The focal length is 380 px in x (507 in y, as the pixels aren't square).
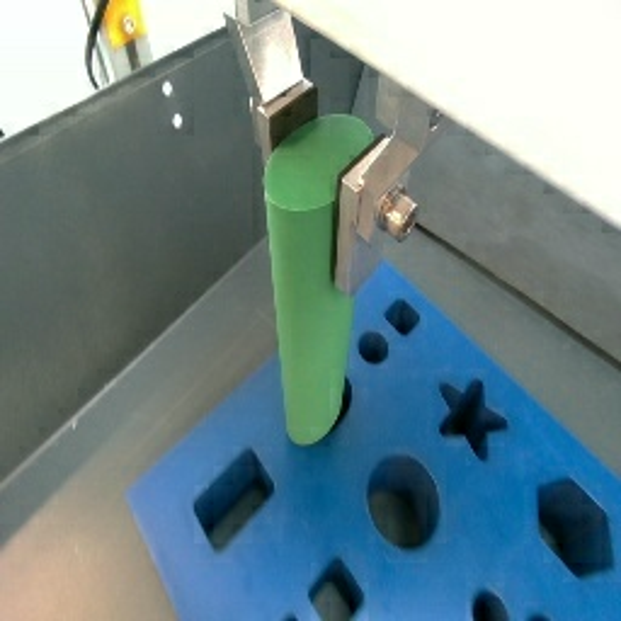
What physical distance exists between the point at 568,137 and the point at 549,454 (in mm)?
225

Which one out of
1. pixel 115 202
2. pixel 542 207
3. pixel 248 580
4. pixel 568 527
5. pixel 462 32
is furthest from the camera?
pixel 542 207

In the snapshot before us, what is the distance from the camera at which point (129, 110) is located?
0.273 metres

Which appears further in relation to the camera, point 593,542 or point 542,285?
point 542,285

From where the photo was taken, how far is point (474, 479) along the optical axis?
227 millimetres

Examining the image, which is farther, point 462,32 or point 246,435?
point 246,435

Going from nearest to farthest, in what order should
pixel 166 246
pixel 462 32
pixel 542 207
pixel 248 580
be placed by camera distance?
pixel 462 32 < pixel 248 580 < pixel 166 246 < pixel 542 207

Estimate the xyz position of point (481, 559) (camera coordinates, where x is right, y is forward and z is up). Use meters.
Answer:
(0.098, 0.206, -0.103)

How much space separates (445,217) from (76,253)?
13.32 inches

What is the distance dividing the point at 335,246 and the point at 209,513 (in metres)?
0.174

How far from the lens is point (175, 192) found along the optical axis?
315 millimetres

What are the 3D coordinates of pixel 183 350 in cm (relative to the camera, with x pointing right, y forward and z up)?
(-10.5, 33.1, -2.7)

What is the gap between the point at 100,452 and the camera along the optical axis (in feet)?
0.931

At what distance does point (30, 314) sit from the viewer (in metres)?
0.257

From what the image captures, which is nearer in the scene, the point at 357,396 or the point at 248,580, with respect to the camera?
the point at 248,580

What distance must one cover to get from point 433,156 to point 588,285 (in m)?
0.170

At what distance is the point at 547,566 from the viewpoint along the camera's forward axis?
0.670 ft

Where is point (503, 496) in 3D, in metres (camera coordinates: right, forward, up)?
(0.119, 0.223, -0.083)

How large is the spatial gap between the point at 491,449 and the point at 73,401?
0.305 m

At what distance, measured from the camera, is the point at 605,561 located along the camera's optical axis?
212 mm

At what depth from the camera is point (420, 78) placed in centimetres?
7.4

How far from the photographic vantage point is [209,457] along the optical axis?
0.233 metres

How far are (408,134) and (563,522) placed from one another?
0.245 metres
